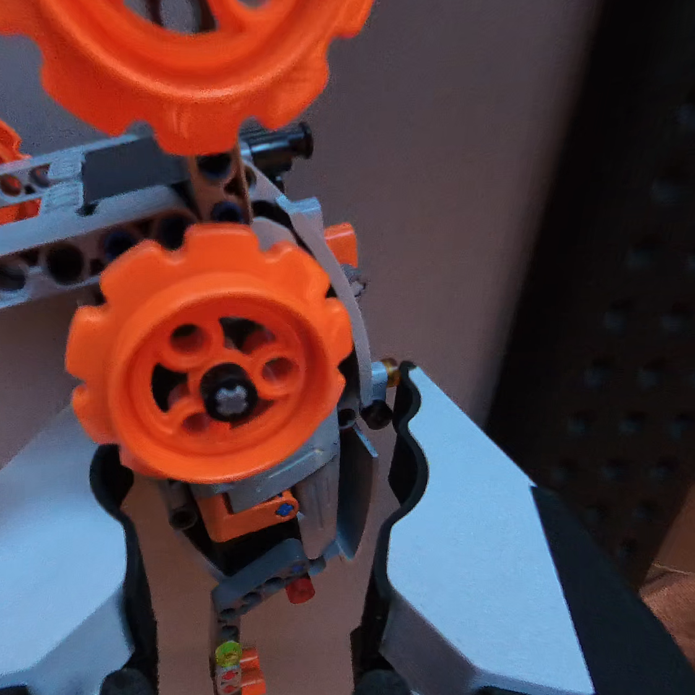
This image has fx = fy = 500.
- range to the surface at [161, 391]: 6.9 cm
- greater camera distance (the surface at [52, 397], the surface at [420, 688]): the surface at [52, 397]
- line length the surface at [161, 391] to the surface at [468, 453]: 6.1 cm
- camera distance the surface at [510, 353] minus the surface at [230, 336]: 14.5 cm
- the surface at [285, 486] distance from viewpoint: 11.1 cm
- measured distance the surface at [510, 353] to the surface at [230, 336]: 16.5 cm
